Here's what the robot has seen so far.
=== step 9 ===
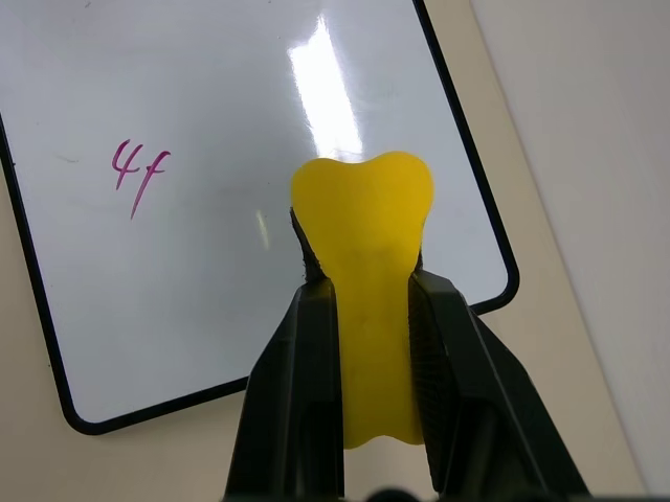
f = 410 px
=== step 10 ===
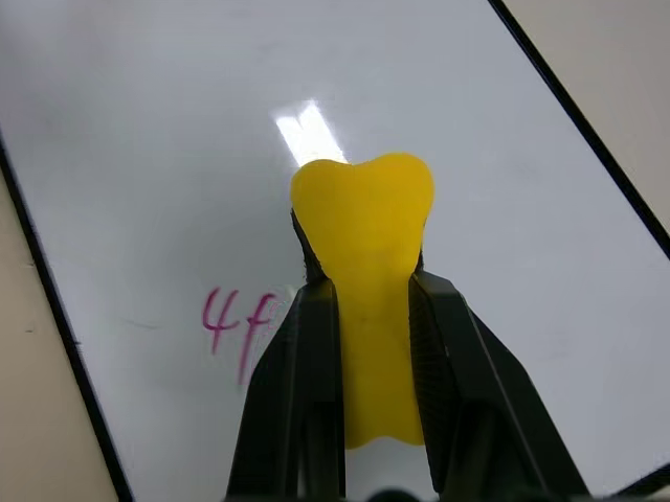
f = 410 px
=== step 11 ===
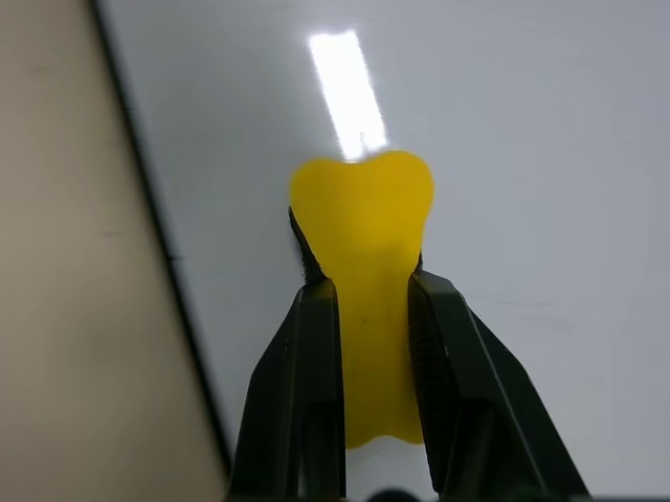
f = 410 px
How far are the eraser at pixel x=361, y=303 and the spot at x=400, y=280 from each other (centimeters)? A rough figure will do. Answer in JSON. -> {"estimate_cm": 1}
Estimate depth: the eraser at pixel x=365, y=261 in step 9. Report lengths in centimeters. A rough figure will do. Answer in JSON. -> {"estimate_cm": 10}
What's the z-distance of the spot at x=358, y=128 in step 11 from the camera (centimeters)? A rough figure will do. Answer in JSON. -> {"estimate_cm": 12}
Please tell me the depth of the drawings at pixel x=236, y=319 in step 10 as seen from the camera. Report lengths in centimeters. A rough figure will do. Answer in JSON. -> {"estimate_cm": 15}
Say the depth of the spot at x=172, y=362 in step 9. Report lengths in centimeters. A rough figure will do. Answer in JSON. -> {"estimate_cm": 18}
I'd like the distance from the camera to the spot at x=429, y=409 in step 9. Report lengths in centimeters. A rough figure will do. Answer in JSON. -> {"estimate_cm": 7}
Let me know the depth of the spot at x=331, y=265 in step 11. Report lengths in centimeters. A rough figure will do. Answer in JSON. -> {"estimate_cm": 10}
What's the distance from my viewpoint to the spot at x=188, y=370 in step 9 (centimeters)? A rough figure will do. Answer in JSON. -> {"estimate_cm": 18}
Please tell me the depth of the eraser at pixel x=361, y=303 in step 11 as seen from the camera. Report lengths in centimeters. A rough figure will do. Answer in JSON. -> {"estimate_cm": 10}
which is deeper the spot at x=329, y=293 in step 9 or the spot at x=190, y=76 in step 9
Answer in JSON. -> {"estimate": "spot at x=190, y=76 in step 9"}
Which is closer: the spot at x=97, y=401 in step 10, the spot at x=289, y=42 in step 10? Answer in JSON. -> {"estimate": "spot at x=97, y=401 in step 10"}
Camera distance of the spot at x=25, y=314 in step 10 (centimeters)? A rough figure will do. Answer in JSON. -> {"estimate_cm": 15}
